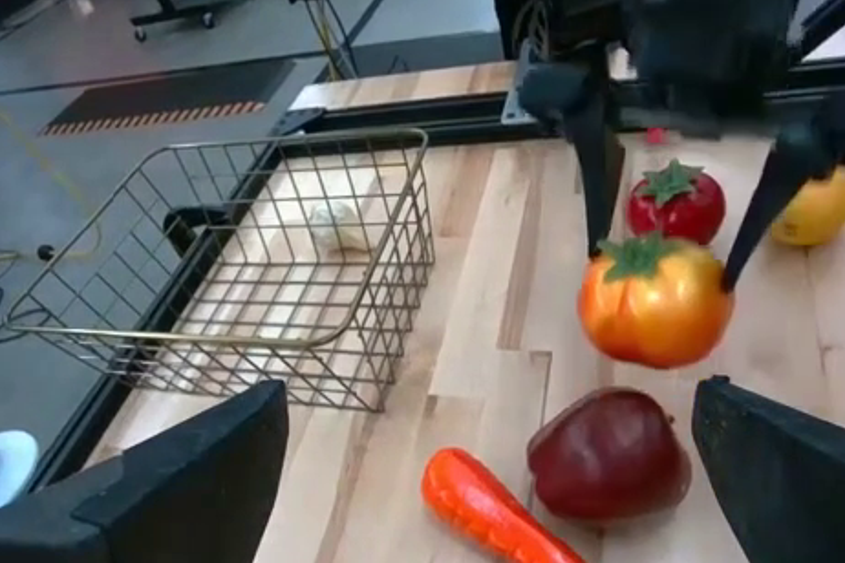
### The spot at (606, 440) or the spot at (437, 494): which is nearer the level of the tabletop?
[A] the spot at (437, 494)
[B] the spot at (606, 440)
[A] the spot at (437, 494)

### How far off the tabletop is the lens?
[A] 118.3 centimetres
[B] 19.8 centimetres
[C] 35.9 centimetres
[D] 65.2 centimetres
[C] 35.9 centimetres

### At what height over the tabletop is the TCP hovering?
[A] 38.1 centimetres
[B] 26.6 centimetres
[B] 26.6 centimetres

